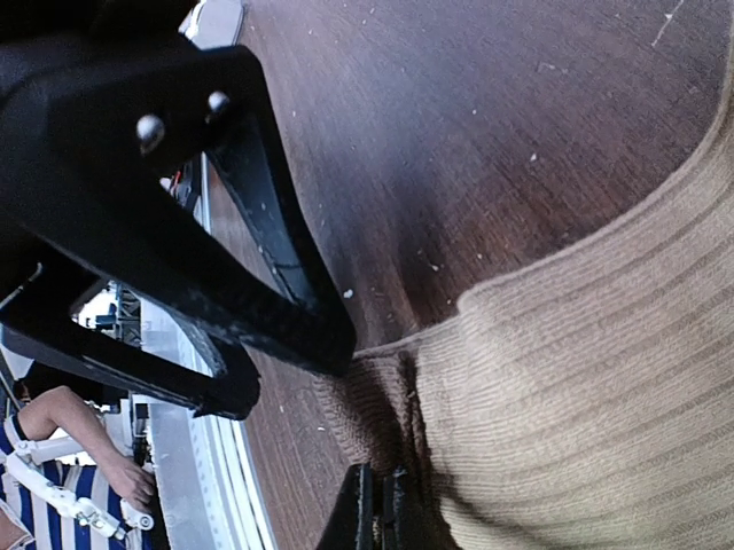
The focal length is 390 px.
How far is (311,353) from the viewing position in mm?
79

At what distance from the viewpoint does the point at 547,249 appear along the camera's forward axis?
0.072 metres

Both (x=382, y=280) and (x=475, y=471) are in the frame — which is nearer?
(x=475, y=471)

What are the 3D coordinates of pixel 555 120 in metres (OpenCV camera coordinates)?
(0.039, -0.032, 0.071)

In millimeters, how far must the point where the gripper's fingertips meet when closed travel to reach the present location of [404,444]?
13

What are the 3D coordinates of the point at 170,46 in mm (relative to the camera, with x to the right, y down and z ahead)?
(-39, -44, 59)

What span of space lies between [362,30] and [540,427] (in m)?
0.149

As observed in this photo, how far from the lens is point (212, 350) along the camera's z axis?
10.7 centimetres

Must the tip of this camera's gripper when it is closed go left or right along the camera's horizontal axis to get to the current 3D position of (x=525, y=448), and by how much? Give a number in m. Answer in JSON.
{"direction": "right", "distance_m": 0.028}

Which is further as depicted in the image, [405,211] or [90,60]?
[405,211]

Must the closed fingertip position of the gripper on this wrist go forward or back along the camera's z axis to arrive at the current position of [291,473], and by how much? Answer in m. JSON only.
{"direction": "forward", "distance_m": 0.058}

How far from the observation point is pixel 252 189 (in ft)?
0.285

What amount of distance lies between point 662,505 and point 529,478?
0.027 metres

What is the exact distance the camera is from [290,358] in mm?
76

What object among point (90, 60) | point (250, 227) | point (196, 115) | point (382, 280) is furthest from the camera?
point (382, 280)

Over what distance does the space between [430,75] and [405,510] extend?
112 mm

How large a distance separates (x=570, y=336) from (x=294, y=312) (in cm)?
5.4

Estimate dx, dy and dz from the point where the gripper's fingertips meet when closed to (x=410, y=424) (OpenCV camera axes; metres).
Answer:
(0.008, -0.016, 0.001)

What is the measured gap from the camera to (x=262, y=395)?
0.583ft

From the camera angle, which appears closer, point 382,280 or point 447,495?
point 447,495

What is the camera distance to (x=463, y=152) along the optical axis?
0.092 metres

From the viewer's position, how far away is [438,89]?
0.100 metres

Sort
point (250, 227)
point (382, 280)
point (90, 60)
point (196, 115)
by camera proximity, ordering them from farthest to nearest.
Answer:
point (382, 280), point (250, 227), point (196, 115), point (90, 60)

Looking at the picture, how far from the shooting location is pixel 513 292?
0.249 ft

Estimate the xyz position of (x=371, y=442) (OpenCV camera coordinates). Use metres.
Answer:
(0.000, 0.043, 0.092)

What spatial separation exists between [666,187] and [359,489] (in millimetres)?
86

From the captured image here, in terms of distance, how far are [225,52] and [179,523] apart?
0.533 m
